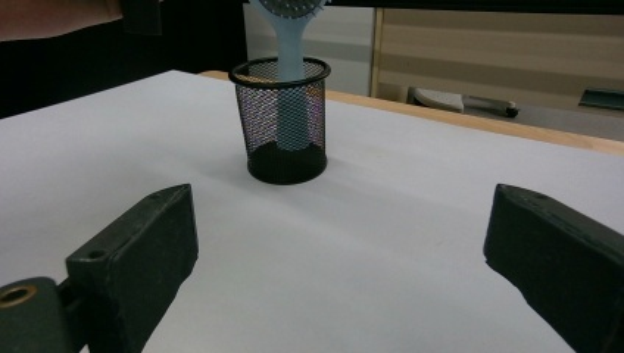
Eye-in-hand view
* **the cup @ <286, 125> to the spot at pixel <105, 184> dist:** 7.6 inches
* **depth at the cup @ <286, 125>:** 10.8 inches
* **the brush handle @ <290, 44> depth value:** 10.4 inches
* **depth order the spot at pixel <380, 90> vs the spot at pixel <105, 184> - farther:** The spot at pixel <380, 90>
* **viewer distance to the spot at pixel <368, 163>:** 13.1 inches
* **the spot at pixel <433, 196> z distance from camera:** 11.2 inches
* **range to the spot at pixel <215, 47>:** 56.6 inches
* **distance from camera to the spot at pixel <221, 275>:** 8.5 inches
